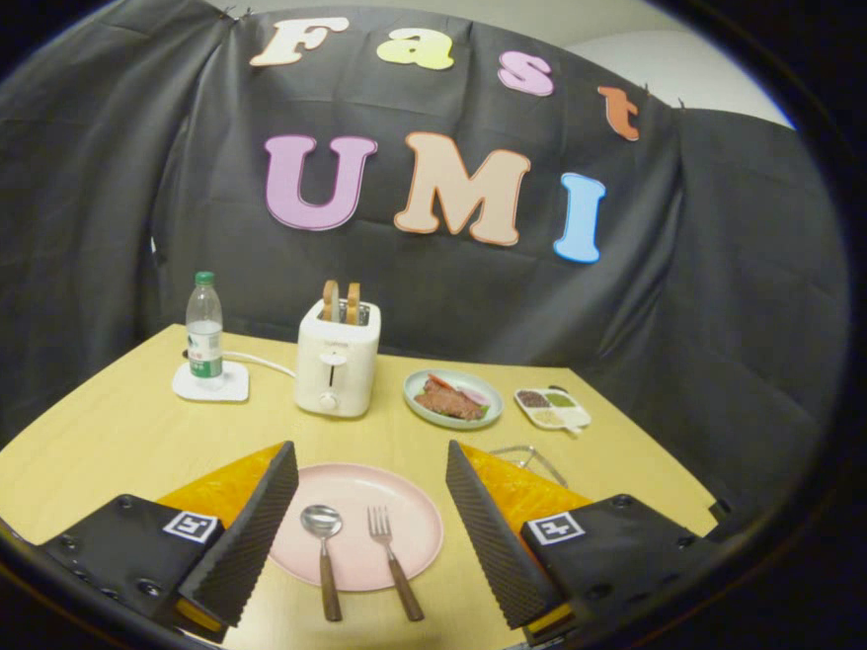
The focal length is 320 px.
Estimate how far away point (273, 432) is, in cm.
44.0
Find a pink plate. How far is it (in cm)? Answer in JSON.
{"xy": [350, 486], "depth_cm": 35.3}
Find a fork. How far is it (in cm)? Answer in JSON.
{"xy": [380, 526], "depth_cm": 29.9}
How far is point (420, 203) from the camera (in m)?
0.816
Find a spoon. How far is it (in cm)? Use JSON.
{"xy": [319, 518], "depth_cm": 29.2}
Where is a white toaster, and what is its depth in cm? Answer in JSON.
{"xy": [336, 343], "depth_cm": 46.6}
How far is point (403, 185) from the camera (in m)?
0.797
